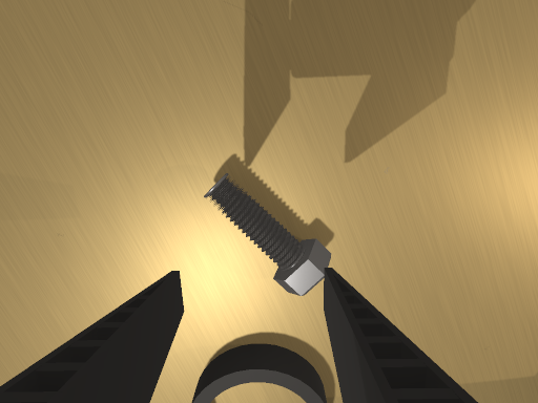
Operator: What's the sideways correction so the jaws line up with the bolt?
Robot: Roughly 7 millimetres to the right.
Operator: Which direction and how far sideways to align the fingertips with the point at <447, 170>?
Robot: 112 millimetres to the right or so.
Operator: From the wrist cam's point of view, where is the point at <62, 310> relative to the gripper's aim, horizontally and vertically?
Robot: Adjust 137 millimetres to the left and 67 millimetres down.
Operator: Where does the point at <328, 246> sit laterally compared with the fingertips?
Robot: That's 42 millimetres to the right.
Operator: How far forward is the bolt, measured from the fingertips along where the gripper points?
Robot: About 62 millimetres.
